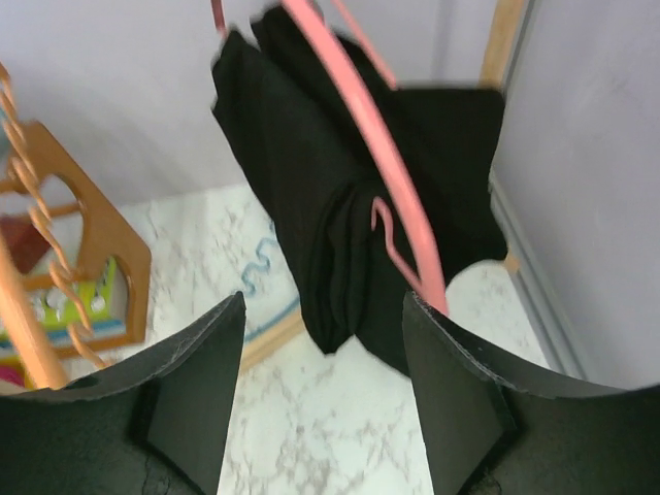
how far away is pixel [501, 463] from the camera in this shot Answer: 6.6 centimeters
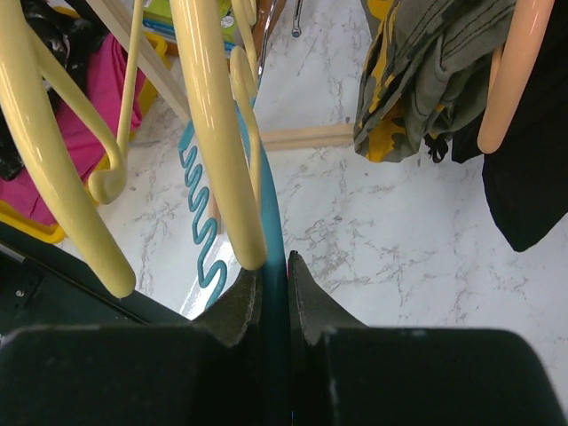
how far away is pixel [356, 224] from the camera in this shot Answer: 51.4 centimeters
